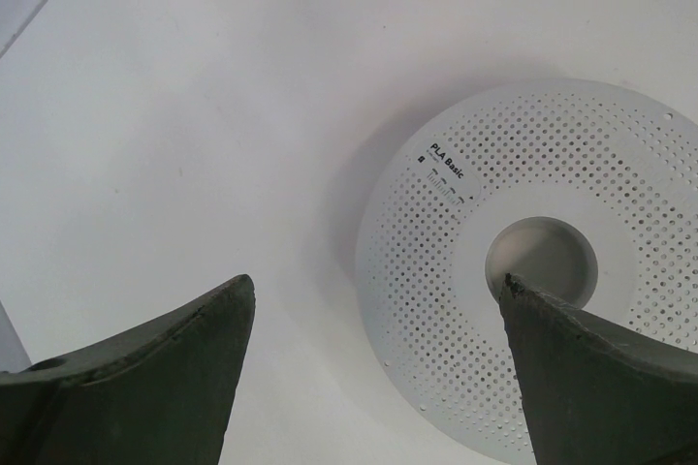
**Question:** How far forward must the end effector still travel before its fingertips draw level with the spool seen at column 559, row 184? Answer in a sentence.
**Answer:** Along the tool axis, the spool seen at column 559, row 184 sits beyond the tool tip by 7.1 cm.

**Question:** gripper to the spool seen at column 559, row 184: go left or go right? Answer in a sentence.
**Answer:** For alignment with the spool seen at column 559, row 184, the direction of travel is right.

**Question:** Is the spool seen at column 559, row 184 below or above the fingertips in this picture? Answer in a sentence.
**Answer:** In the picture, the spool seen at column 559, row 184 is above the fingertips.

